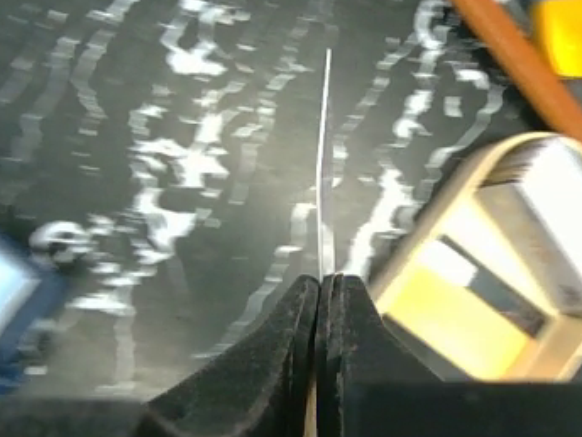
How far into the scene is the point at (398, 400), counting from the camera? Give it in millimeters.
about 40 millimeters
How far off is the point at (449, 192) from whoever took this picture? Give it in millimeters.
about 341 millimeters
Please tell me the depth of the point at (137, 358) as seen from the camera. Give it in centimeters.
about 34.5 centimeters
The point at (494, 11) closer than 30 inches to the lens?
yes
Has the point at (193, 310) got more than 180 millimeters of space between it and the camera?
yes
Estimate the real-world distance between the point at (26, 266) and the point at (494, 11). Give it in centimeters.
about 25.9 centimeters
